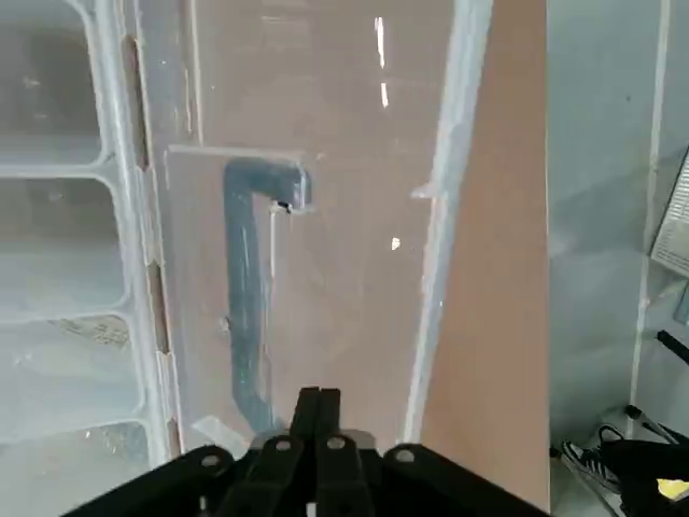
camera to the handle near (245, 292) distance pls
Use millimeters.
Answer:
244
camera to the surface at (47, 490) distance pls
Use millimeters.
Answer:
238
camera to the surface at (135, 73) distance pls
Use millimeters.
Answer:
143
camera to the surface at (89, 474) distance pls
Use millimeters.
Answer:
242
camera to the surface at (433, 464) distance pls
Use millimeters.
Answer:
99
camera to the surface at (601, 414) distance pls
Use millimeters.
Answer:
1805
